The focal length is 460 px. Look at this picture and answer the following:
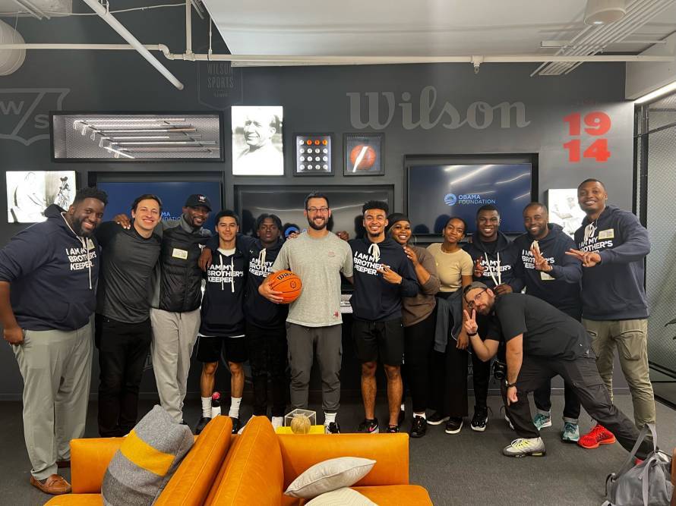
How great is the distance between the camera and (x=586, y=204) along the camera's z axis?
11.5 ft

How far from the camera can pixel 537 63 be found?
446 cm

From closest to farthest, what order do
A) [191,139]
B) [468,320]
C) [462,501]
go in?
[462,501] → [468,320] → [191,139]

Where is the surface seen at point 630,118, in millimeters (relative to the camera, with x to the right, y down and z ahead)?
(2887, -1329, 4508)

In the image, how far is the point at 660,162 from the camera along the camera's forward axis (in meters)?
4.54

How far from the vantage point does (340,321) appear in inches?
136

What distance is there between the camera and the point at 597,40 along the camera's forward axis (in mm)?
3598

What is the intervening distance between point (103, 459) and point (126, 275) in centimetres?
157

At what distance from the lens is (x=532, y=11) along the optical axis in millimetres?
3471

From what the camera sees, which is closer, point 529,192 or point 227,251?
point 227,251

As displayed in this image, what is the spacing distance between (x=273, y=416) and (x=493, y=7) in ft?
12.0

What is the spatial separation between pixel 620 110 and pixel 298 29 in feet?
10.6

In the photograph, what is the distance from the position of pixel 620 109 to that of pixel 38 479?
5728 millimetres

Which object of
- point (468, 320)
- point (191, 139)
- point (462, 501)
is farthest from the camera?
point (191, 139)

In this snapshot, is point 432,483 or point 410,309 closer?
point 432,483

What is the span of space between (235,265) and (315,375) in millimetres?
1545

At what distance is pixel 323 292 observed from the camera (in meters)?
3.38

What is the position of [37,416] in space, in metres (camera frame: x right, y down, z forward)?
(-1.90, 1.03, 2.89)

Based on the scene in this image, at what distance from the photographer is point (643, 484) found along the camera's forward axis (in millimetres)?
2375

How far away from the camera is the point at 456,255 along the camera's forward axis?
3.79 meters

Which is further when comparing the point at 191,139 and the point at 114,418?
the point at 191,139

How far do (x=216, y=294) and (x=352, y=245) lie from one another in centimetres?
116

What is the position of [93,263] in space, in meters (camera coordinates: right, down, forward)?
(-1.68, 0.07, 3.13)
